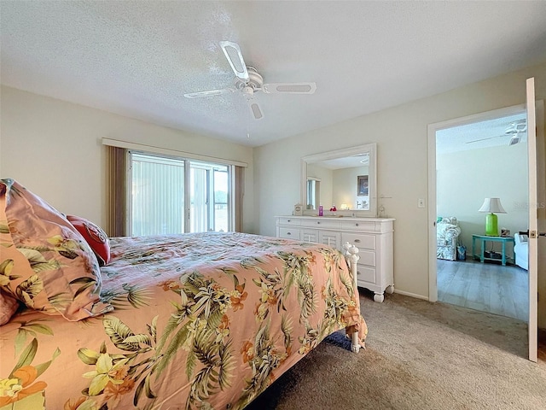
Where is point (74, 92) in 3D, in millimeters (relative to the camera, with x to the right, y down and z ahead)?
(-2228, -1260, 2553)

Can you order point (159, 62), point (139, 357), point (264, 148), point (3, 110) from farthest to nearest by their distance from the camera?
1. point (264, 148)
2. point (3, 110)
3. point (159, 62)
4. point (139, 357)

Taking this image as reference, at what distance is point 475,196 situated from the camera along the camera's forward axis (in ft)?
16.3

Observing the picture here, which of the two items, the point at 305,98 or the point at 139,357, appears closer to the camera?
the point at 139,357

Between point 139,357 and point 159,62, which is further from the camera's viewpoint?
point 159,62

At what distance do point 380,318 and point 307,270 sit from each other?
1.35 metres

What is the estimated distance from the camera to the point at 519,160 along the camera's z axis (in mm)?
4453

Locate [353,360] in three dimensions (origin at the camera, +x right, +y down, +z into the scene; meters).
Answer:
(0.57, 1.10, 1.60)

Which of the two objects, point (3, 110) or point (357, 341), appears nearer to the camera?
point (357, 341)

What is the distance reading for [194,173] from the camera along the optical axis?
13.7 ft

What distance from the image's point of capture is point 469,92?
2436 millimetres

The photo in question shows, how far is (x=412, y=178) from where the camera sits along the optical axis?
2.82 metres

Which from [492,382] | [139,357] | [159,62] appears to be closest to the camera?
[139,357]

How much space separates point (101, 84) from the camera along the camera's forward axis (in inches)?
93.4

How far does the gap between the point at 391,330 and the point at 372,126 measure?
2.51m

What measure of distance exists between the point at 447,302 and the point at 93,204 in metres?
4.51

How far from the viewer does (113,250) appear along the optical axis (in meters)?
1.64

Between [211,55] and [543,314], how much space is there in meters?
3.70

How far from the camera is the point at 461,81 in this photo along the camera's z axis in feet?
7.77

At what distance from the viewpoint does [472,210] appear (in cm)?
502

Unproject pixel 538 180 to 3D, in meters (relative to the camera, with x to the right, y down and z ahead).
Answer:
(2.42, -0.22, 2.07)

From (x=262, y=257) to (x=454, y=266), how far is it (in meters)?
4.43

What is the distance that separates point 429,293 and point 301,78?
9.09ft
